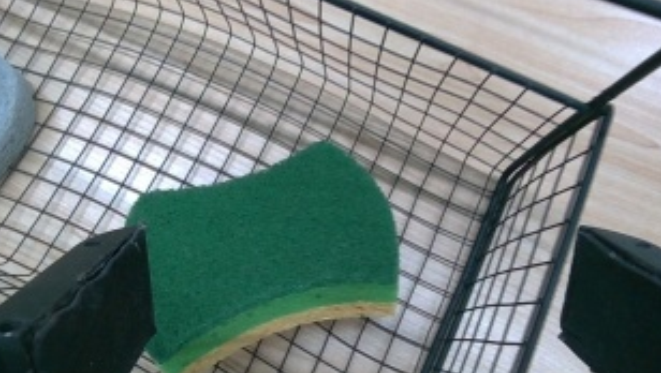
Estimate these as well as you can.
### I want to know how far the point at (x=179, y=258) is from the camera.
The point at (x=179, y=258) is at a depth of 162 millimetres.

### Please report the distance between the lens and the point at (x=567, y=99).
Seen from the camera, the point at (x=567, y=99) lies at a depth of 152 millimetres.

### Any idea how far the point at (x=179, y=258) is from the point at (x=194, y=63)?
Going straight from the point at (x=179, y=258) to the point at (x=194, y=63) covers 116 millimetres.

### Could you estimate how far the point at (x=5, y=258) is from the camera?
The point at (x=5, y=258) has a depth from the camera of 203 millimetres.

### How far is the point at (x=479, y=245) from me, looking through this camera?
In camera coordinates, the point at (x=479, y=245) has a depth of 209 millimetres.

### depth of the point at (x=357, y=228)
The picture puts the point at (x=357, y=228) at a depth of 169 millimetres.

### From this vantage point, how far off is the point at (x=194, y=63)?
From where the picture was taken, the point at (x=194, y=63) is about 237 millimetres away.

